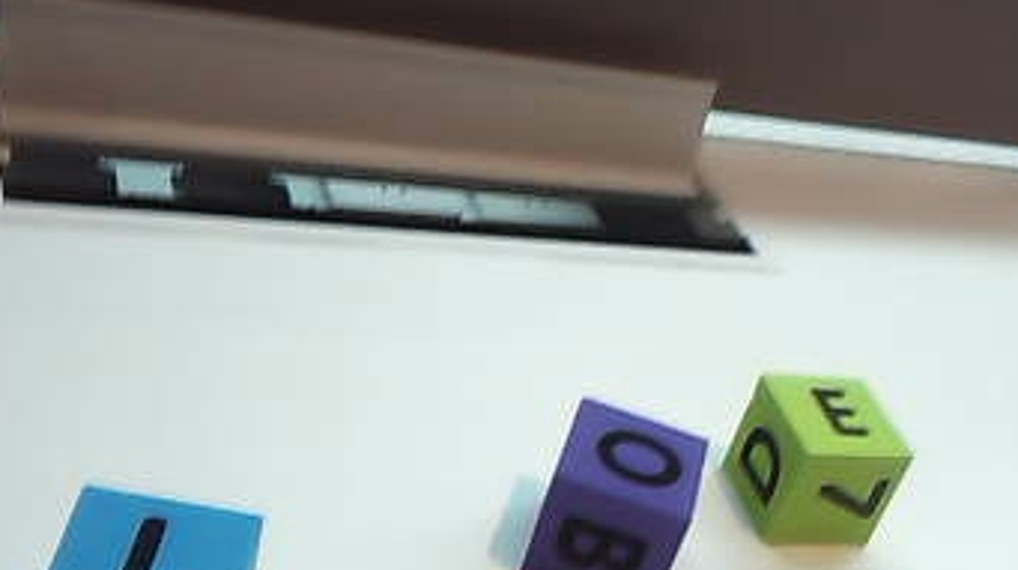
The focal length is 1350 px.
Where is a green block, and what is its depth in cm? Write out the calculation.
Pixel: (819, 461)
Endpoints: (782, 541), (852, 379)
Span in the image = √((852 − 782)² + (541 − 379)²) = 176 px
Actual span ≈ 7.5 cm
Distance = focal length × actual span / span in the image = 1350 × 7.5 / 176 = 57.5 cm
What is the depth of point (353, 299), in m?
0.599
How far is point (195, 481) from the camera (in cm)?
48.1
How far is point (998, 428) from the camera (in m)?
0.681
